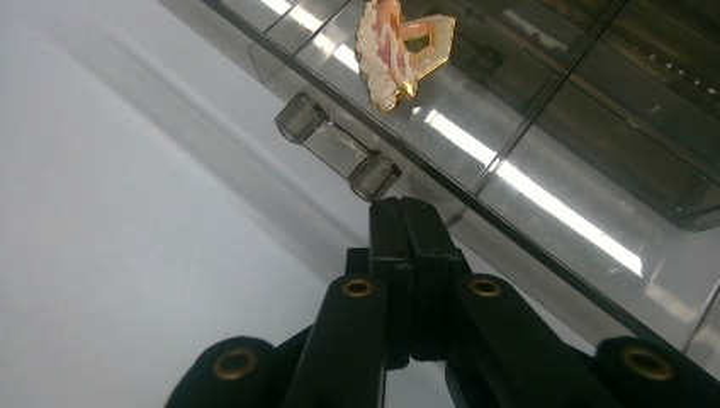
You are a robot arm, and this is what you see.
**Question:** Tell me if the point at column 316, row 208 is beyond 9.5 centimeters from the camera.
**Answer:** yes

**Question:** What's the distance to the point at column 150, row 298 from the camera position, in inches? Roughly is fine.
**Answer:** about 5 inches

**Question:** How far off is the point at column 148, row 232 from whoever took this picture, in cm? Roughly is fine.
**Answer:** about 13 centimeters

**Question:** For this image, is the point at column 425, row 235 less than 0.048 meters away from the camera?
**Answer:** no

